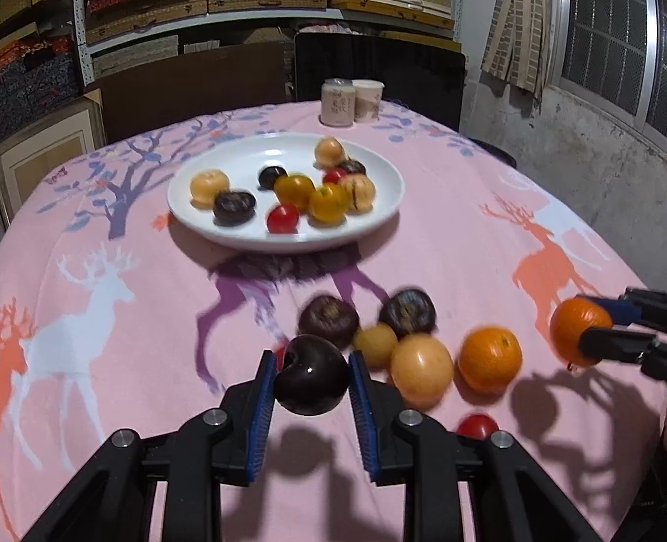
Which is farther away in this picture, point (323, 376) or point (400, 421)?
=> Point (323, 376)
How far is point (402, 204) from where the picture was taken?
=> 35.0 centimetres
Need the closer of point (82, 274) and point (358, 462) to the camera.
=> Point (358, 462)
Please report the distance between the lens and point (408, 453).
=> 6.6 centimetres
Camera distance of point (270, 333)?
=> 21.3 centimetres
Find the distance between point (323, 376) and point (82, 274).
=> 28.1 centimetres
